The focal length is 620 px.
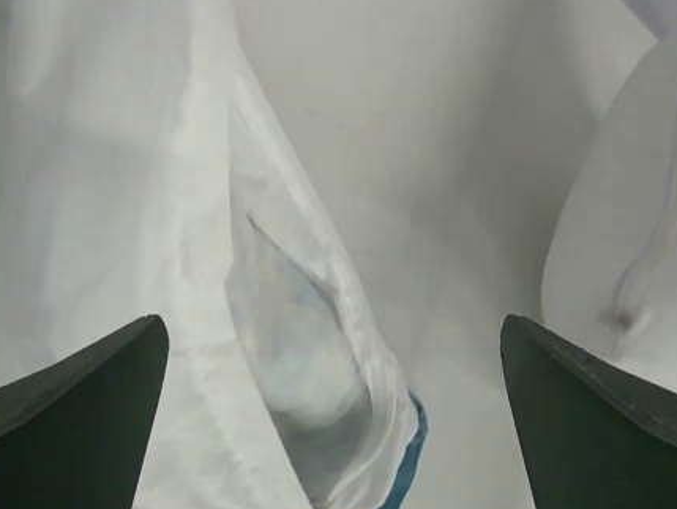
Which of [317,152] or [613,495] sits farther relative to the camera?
[317,152]

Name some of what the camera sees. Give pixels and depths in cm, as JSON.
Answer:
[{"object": "pillowcase", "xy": [21, 184], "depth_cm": 30.1}]

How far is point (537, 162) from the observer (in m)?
0.609

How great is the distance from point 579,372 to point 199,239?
0.212 metres

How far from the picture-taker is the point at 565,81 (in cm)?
61.8

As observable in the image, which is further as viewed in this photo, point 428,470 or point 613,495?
point 428,470

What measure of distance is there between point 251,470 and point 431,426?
0.905 ft

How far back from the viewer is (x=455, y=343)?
0.579m

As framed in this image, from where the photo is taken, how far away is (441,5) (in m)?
0.491

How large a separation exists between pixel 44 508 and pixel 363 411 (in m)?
0.361

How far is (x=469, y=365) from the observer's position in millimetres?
601

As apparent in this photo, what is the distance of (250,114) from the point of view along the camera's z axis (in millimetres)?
332

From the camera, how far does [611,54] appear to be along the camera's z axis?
666 mm

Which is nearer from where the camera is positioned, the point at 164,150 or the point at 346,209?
the point at 164,150

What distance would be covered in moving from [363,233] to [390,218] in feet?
0.098

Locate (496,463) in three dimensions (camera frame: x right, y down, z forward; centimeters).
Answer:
(16.8, 22.5, 66.9)

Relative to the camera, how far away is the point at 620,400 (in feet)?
0.303

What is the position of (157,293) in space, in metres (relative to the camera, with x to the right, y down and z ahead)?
(-0.085, 0.018, 0.286)
